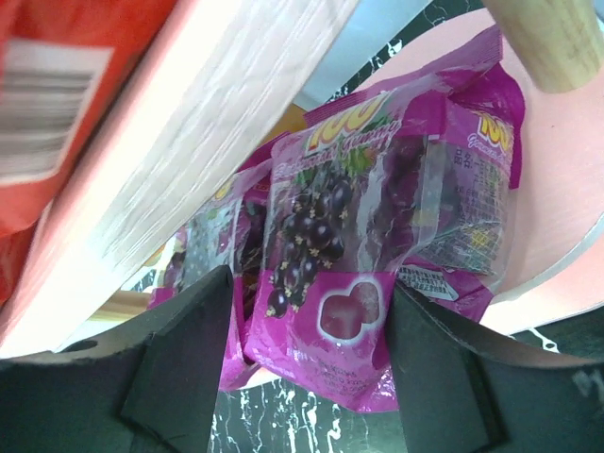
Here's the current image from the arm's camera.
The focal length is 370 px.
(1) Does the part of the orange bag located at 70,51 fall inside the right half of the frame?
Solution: no
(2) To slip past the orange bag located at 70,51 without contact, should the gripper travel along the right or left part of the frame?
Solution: right
